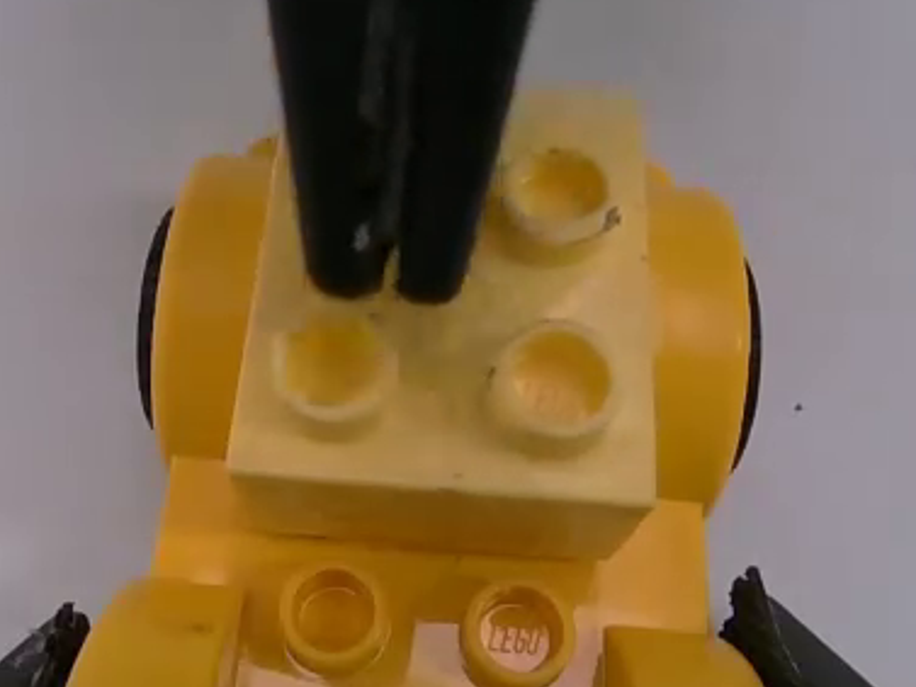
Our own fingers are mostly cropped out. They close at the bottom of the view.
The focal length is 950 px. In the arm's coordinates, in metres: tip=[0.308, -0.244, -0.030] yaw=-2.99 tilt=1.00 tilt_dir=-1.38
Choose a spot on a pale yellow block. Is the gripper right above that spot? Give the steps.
Pale yellow block: pixel (440, 375)
Where the gripper would land: (370, 666)
Error right in the image ~ 0.008 m
Error up in the image ~ 0.016 m
Image right, in the arm's axes = (cos(yaw), sin(yaw)) = (cos(-2.99), sin(-2.99)) = (-0.989, -0.151)
Image up, in the arm's axes = (-sin(yaw), cos(yaw)) = (0.151, -0.989)
Move = error right * image right + error up * image up = 0.008 * (-0.989, -0.151) + 0.016 * (0.151, -0.989) = (-0.005, -0.017) m
Goal = tip + move = (0.308, -0.244) + (-0.005, -0.017) = (0.303, -0.261) m
Length of the move = sqrt((-0.005)**2 + (-0.017)**2) = 0.018 m
Lined up (within 0.02 m)? 0.018 < 0.02, so yes
